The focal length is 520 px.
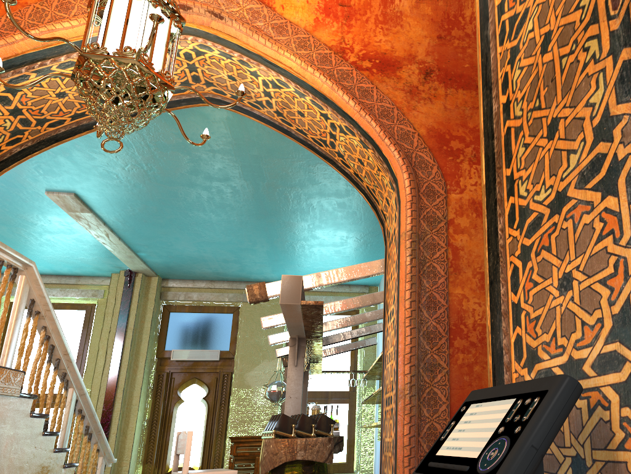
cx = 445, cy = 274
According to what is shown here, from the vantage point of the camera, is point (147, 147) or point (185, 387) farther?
point (185, 387)

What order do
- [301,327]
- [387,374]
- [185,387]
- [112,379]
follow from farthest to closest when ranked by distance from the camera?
[185,387], [112,379], [301,327], [387,374]

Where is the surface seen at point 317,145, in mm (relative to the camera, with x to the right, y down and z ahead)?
(-1225, -1237, 5053)

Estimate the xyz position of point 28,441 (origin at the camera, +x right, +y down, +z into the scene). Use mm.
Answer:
(-4422, 1795, 5653)

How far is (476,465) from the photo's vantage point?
1020 mm

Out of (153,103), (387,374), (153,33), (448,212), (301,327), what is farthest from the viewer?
(301,327)

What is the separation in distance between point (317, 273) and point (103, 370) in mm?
7143

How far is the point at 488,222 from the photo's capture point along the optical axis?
1.77 metres

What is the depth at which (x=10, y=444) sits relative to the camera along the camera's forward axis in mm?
5319

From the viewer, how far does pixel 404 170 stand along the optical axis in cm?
403

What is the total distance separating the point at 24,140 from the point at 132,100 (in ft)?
8.42

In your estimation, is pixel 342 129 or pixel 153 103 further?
pixel 342 129

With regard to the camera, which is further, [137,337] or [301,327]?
[137,337]

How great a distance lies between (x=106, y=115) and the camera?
2740 millimetres

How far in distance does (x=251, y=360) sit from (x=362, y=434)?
2.79 metres

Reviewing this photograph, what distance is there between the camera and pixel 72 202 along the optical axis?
721 centimetres

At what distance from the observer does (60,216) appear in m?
7.73

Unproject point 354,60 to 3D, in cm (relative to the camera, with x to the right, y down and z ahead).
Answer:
(-75, -175, 431)

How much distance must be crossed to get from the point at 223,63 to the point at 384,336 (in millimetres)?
2755

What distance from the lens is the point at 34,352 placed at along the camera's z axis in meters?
10.2

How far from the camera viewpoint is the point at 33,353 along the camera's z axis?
10145 millimetres

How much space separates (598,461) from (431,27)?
4.27m

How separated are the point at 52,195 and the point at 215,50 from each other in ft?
14.1
